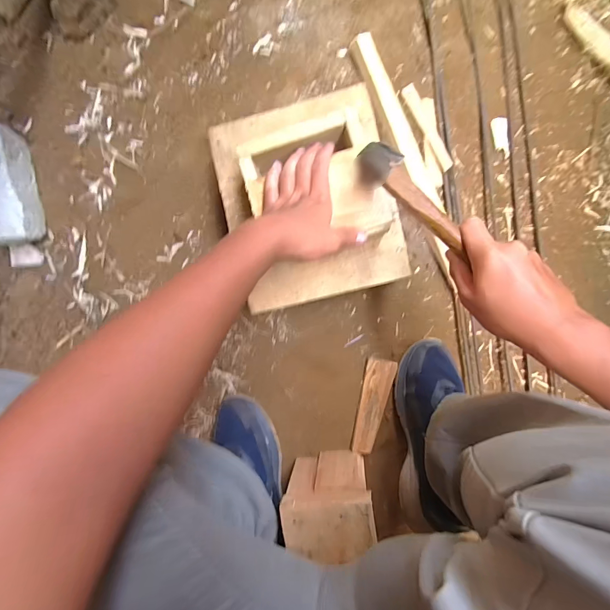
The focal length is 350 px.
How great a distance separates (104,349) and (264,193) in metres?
0.272

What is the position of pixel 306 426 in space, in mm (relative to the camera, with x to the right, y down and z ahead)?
(5, 203, 576)

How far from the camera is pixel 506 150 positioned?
62.4cm

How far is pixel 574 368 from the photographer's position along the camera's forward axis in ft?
0.865

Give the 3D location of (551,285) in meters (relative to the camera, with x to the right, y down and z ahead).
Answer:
(0.217, -0.017, 0.293)

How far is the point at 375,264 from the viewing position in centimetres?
47.7

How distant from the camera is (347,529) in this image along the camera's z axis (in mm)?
434

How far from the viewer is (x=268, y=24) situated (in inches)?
22.77

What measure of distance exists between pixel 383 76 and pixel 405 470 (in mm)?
613

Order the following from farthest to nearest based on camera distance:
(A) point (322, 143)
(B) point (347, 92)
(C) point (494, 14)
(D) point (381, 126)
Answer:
1. (C) point (494, 14)
2. (D) point (381, 126)
3. (B) point (347, 92)
4. (A) point (322, 143)

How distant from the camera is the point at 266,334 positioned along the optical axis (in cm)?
60.4

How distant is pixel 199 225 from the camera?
63.0 cm

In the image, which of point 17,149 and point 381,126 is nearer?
point 381,126

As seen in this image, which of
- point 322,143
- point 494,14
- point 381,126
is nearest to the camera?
point 322,143

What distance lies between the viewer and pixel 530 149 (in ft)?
2.067

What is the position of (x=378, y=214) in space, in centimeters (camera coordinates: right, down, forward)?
(8.8, -10.6, 40.7)

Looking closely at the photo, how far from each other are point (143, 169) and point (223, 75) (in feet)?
0.711

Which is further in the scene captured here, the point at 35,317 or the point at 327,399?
the point at 35,317

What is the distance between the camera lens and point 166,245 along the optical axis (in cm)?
64.4

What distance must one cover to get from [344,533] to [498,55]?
83.7 centimetres

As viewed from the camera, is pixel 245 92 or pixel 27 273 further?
pixel 27 273

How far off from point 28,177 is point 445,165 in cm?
76.1

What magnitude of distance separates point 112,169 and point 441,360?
2.203 feet
